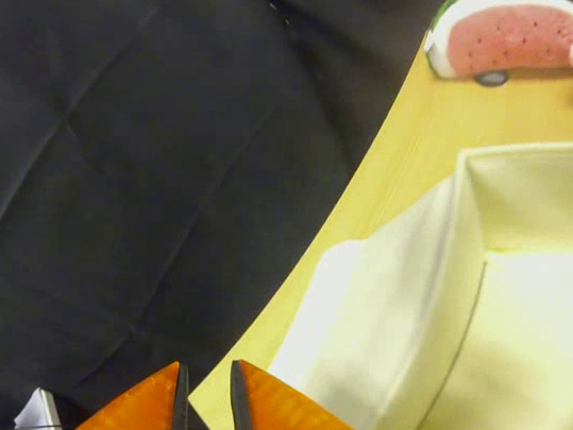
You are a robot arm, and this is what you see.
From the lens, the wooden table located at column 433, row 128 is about 43.6 cm away.
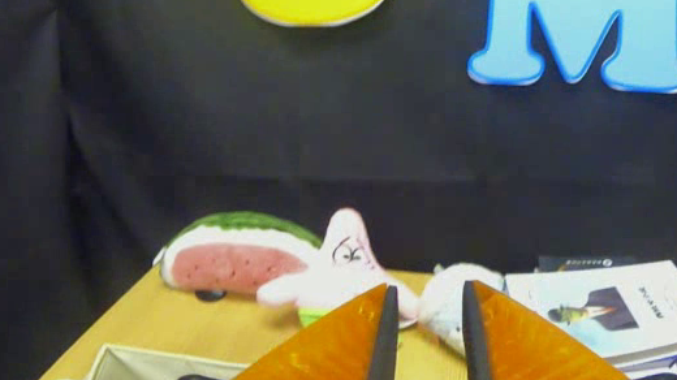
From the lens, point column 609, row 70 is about 52.4 cm away.
